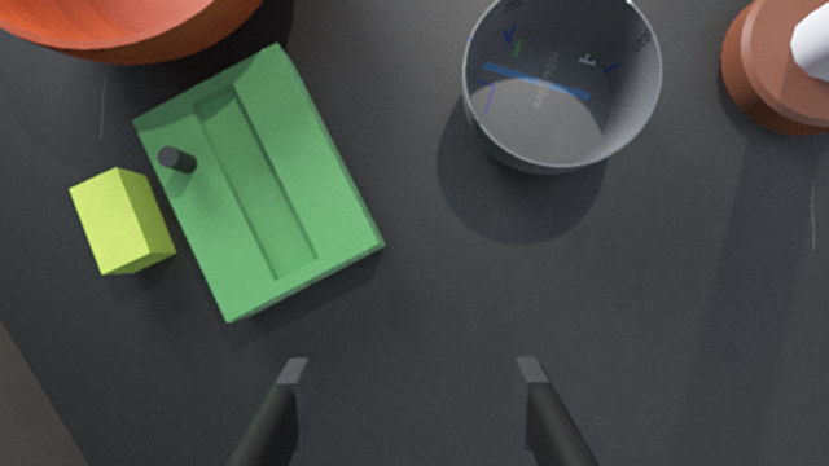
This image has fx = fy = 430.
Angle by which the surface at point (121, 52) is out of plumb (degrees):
4
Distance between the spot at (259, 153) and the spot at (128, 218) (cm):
8.4
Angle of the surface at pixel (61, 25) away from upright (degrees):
34
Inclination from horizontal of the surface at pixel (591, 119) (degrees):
0
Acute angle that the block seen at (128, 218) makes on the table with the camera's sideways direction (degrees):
66
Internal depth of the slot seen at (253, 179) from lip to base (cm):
0.7
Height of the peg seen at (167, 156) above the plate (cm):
1.8
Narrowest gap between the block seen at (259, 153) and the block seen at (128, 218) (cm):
2.1
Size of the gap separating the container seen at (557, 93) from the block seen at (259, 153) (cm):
7.5
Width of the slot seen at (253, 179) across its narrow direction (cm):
2.8
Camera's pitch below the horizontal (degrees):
85
